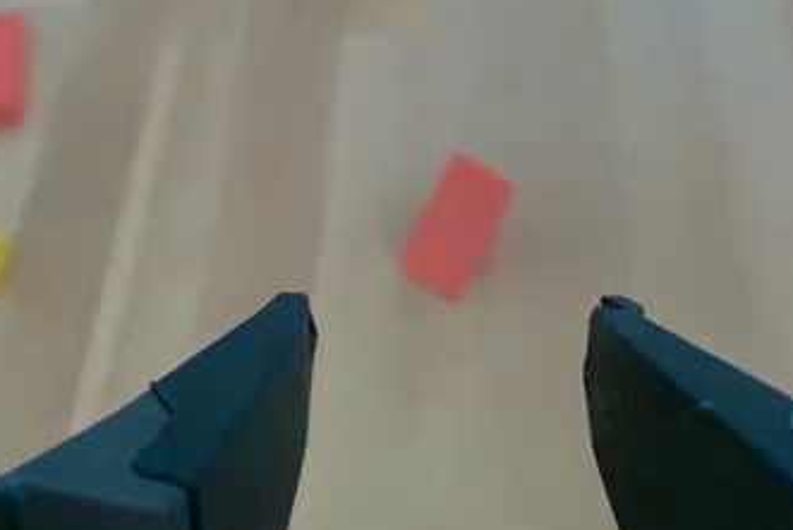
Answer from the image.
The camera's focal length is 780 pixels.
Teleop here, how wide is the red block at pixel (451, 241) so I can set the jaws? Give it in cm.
3.2

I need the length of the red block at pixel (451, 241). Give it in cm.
5.9

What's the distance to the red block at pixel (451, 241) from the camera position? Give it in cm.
33.3

